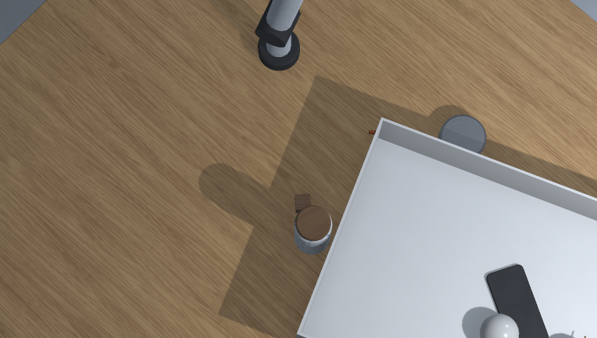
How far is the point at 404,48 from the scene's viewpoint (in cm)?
206.0

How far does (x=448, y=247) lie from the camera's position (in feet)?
6.463

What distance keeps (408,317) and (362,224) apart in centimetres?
18.5

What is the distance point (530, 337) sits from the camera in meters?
1.925

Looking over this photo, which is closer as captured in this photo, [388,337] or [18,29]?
[388,337]

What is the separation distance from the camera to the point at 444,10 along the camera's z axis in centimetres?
207.8

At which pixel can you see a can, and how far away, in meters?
(464, 133), 1.986 meters

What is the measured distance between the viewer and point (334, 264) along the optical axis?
1.962 meters

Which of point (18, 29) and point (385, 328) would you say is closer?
point (385, 328)

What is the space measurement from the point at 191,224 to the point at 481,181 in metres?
0.531

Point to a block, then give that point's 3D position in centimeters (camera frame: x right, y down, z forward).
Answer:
(302, 201), at (0.7, 5.8, 196.3)

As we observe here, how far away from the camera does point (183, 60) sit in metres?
2.053

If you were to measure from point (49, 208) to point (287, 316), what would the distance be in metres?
0.472

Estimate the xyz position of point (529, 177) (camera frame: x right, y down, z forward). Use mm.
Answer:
(396, 14, 1889)

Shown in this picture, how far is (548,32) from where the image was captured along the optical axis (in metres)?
2.068

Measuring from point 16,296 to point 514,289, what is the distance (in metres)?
0.882

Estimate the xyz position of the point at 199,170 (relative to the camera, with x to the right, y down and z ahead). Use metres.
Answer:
(-0.180, 0.003, 2.005)

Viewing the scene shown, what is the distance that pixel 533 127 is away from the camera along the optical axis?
202.5cm
